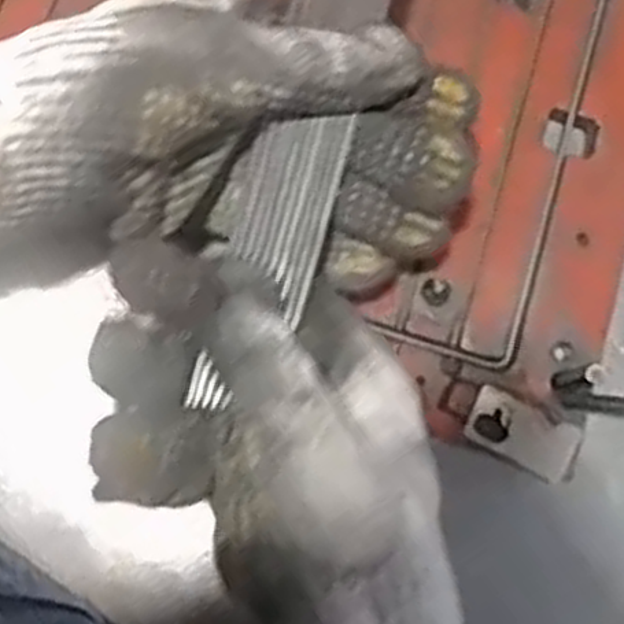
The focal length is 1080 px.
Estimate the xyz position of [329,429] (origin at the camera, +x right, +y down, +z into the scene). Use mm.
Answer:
(4, 32, 304)

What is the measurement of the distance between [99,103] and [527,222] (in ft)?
0.601

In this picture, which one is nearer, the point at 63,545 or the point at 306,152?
the point at 306,152

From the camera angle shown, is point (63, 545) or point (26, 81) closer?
point (26, 81)

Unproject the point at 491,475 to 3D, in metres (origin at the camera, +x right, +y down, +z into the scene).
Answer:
(0.064, 0.058, 0.408)

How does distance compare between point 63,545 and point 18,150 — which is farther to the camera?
point 63,545

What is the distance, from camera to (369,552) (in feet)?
0.975

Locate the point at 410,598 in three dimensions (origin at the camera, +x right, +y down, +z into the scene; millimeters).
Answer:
(25, 75, 298)

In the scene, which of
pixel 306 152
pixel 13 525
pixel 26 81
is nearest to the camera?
pixel 26 81

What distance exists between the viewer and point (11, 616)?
61.8 cm

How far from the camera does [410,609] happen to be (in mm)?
298

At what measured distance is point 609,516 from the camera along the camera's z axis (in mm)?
412

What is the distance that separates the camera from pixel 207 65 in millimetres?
307

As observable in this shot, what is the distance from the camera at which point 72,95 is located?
11.49 inches

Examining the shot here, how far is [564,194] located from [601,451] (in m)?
0.095

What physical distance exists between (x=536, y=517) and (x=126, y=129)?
21.0 cm

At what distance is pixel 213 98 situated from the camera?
307mm

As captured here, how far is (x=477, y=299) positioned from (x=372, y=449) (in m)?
0.119

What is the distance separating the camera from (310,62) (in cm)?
32.5

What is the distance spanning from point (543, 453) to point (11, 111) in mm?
211

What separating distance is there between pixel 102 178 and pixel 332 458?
0.103 metres

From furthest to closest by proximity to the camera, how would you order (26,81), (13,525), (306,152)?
(13,525), (306,152), (26,81)

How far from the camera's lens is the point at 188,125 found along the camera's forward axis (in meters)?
0.312
